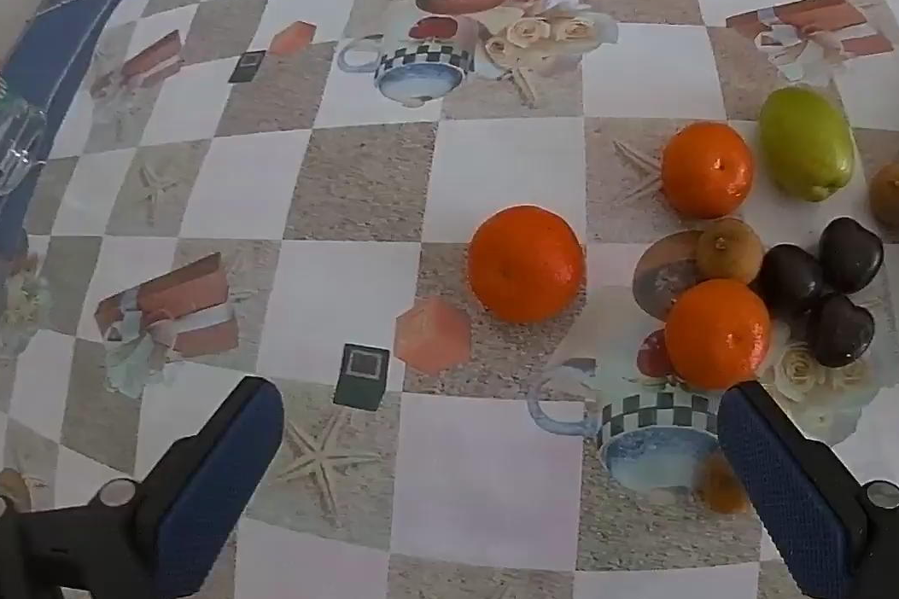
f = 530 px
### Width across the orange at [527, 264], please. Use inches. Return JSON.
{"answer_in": 1.6}

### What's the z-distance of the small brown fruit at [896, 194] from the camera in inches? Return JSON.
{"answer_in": 6.8}

